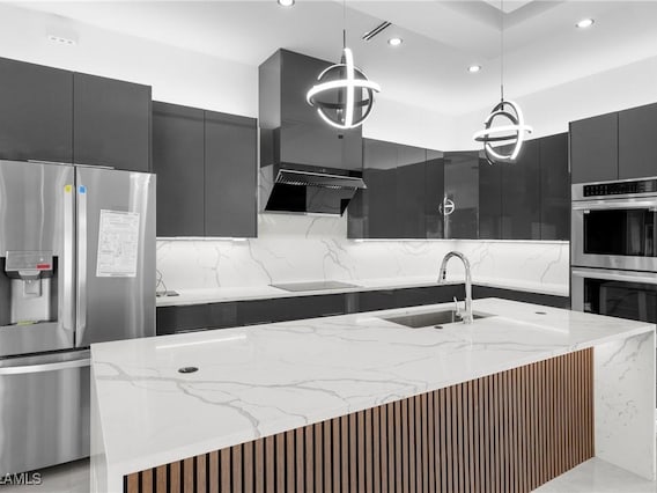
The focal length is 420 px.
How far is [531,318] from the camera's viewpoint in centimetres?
227

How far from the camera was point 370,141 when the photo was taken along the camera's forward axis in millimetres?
4122

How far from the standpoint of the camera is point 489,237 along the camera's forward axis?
451cm

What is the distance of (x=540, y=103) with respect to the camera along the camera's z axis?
178 inches

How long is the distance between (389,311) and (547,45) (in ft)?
8.65

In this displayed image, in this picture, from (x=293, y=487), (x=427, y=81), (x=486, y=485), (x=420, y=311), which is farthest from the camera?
(x=427, y=81)

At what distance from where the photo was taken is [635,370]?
2285 mm

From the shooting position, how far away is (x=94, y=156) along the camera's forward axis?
2.65 meters

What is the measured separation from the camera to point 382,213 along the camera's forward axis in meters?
4.27

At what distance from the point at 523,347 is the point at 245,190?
248 centimetres

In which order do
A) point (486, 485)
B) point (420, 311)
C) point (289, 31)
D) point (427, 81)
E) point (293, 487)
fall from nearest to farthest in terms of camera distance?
point (293, 487)
point (486, 485)
point (420, 311)
point (289, 31)
point (427, 81)

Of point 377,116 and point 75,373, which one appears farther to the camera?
point 377,116

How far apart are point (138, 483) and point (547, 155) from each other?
13.4 ft

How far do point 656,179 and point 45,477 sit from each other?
434 centimetres

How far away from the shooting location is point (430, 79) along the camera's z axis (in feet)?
13.7

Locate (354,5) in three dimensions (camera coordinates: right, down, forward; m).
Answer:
(0.16, -1.52, 2.68)

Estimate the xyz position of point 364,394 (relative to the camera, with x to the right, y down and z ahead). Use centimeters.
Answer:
(11, 43, 123)

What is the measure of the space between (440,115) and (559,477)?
4.15 meters

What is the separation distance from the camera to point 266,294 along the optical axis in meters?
3.34

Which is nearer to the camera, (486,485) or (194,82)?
(486,485)

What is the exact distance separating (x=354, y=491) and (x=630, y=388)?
1760 millimetres

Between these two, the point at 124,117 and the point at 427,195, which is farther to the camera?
the point at 427,195

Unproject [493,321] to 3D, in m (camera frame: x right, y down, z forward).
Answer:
(0.87, 0.39, 2.22)
